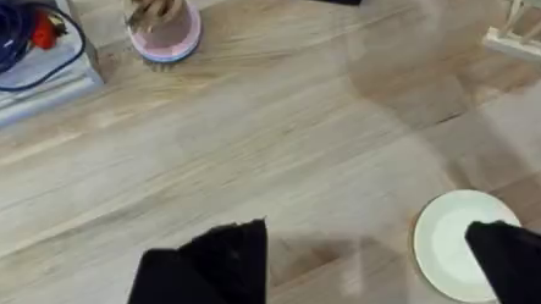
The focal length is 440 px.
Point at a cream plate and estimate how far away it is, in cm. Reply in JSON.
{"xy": [451, 246], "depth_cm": 45.7}
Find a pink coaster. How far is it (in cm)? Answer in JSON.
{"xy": [171, 49], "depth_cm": 48.2}
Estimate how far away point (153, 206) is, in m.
0.468
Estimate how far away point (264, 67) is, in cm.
49.9
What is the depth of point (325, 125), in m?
0.486
